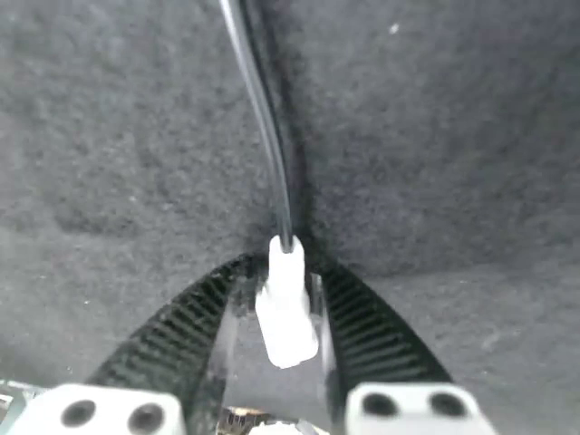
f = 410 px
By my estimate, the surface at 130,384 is 8 cm from the camera.
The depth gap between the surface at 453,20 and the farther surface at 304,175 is 3 cm.
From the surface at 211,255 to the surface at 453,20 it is 8 cm.
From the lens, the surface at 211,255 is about 12 cm away.
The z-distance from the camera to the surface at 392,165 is 8 cm.
